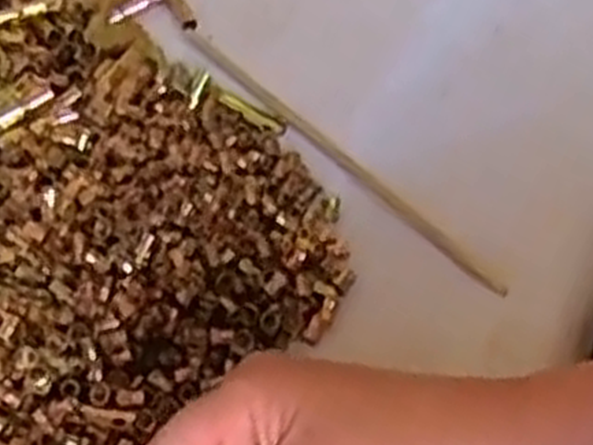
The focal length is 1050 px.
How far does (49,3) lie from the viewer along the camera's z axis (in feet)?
1.799

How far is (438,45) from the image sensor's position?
0.517 metres

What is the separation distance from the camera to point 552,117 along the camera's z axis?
506 millimetres

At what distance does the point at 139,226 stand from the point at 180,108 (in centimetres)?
8.0

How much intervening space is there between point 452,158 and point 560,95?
0.068m

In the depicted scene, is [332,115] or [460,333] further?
[332,115]

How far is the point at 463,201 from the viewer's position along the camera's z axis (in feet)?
1.579

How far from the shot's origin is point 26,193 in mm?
458

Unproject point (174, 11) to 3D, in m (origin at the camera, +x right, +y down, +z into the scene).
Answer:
(-0.065, -0.113, 0.560)

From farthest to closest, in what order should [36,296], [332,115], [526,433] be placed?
[332,115], [36,296], [526,433]

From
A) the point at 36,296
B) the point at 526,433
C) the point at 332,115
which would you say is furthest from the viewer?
the point at 332,115

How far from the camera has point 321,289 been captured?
0.468 meters

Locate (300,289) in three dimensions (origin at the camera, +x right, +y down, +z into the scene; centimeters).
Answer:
(0.2, 2.9, 46.5)

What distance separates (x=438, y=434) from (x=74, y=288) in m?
0.187

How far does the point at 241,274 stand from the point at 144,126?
8.9 centimetres

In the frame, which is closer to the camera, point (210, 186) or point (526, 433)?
point (526, 433)

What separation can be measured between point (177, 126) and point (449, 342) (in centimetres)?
16.3

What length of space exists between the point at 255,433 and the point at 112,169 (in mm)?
184

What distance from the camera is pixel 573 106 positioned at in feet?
1.678

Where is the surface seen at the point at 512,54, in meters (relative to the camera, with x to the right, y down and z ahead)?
(0.108, -0.084, 0.522)

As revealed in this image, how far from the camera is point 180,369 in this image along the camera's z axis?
1.472ft

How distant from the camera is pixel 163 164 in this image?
47.9 centimetres

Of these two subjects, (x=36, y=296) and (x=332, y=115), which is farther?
(x=332, y=115)
